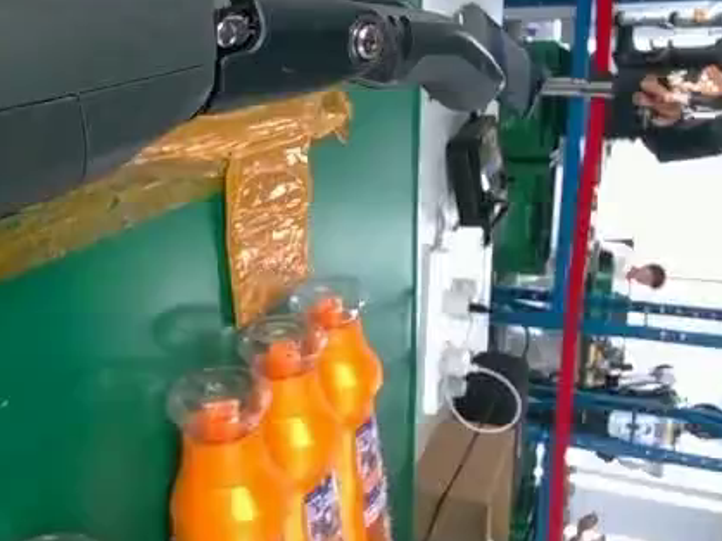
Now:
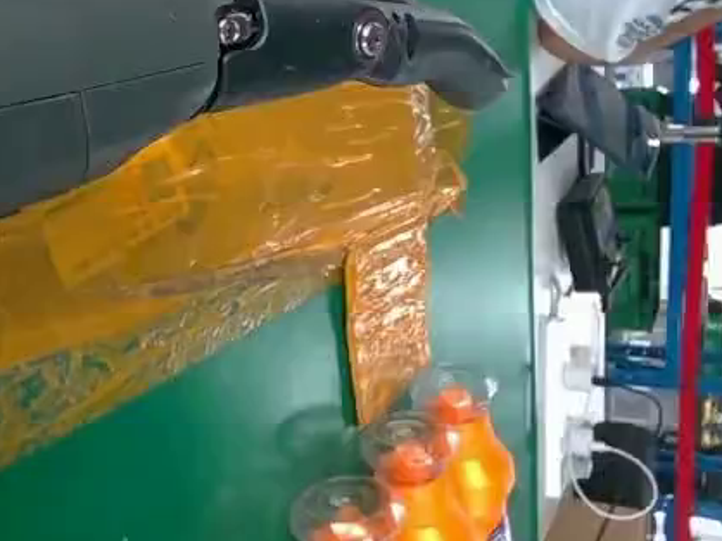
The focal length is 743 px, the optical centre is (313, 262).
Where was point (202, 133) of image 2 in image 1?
hidden
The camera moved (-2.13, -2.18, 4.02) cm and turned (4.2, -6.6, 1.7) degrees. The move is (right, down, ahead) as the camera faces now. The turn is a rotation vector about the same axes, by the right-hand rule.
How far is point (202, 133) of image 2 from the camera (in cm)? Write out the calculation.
Same point in image 1: hidden, so can't triangulate
Estimated depth: about 32.3 cm
